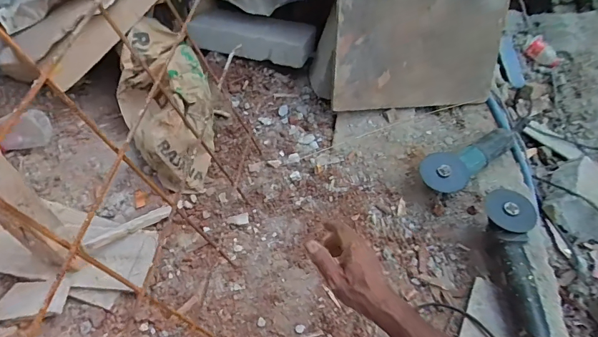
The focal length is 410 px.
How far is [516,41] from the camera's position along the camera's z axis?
54.42 inches

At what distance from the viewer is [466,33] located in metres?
1.03

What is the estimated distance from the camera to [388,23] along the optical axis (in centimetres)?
99.6

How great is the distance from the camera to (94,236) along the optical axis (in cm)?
84.3

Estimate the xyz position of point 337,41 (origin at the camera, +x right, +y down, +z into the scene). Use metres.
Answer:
(0.091, -0.298, 0.964)

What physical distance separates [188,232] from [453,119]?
0.72 metres

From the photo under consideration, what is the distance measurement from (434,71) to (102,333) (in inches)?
37.62

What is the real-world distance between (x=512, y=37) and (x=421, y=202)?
2.616 ft

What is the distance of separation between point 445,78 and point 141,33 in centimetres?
77.9

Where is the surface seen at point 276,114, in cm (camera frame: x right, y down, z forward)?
(-6.1, -14.5, 110.4)

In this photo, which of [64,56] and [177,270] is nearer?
[177,270]

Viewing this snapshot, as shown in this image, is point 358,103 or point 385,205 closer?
point 385,205

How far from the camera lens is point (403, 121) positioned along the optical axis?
105.6cm

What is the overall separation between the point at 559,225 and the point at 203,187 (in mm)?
843

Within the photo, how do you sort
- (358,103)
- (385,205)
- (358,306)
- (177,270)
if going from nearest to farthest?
(358,306), (177,270), (385,205), (358,103)

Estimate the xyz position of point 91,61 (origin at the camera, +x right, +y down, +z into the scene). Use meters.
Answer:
(-0.549, -0.281, 1.060)

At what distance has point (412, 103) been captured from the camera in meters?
1.08

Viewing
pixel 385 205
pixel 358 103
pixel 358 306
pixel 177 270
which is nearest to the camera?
pixel 358 306

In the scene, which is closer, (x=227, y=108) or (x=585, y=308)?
(x=585, y=308)

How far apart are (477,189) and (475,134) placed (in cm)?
17.8

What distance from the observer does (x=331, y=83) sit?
101.7cm

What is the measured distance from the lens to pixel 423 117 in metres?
1.08

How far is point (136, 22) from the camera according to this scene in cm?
100.3
